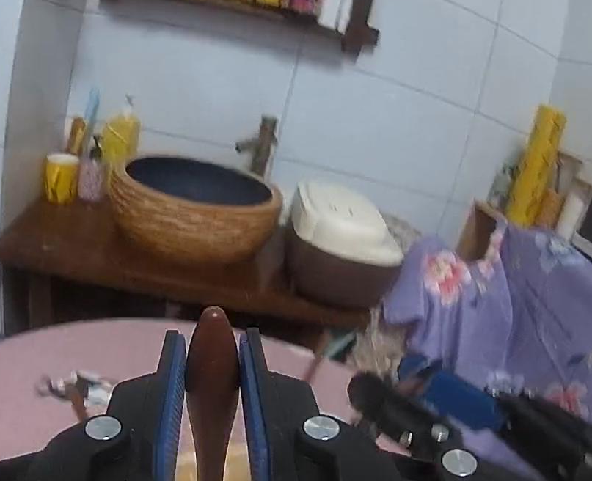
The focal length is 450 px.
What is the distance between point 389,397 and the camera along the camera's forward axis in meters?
0.172

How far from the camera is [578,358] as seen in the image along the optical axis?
2.847 ft

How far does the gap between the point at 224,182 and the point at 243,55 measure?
0.350m

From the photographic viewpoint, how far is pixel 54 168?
973 mm

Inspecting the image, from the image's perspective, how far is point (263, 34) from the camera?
3.658ft

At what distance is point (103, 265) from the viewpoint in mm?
799

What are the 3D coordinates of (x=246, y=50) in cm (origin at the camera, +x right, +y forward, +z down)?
(-12.0, 112.3, -50.8)

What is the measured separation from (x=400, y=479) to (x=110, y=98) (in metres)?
1.224

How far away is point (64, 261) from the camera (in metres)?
0.774

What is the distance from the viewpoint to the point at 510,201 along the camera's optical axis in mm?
1279

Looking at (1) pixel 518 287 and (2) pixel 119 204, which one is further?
(1) pixel 518 287

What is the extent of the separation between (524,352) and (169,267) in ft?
2.975

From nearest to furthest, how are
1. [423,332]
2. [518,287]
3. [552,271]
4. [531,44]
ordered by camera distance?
[423,332] → [552,271] → [518,287] → [531,44]

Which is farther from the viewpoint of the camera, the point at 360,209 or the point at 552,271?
the point at 552,271

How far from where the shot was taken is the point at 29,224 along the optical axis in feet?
2.818

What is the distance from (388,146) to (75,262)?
3.058 ft

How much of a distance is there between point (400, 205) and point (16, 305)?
44.30 inches

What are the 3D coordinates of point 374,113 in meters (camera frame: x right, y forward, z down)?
(0.236, 1.261, -0.364)

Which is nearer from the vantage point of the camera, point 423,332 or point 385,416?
point 385,416

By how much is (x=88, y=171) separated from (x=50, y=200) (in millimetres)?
121

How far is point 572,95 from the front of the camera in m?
1.234

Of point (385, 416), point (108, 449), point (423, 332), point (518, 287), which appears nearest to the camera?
point (108, 449)

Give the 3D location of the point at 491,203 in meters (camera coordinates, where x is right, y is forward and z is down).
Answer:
(0.664, 1.416, -0.118)
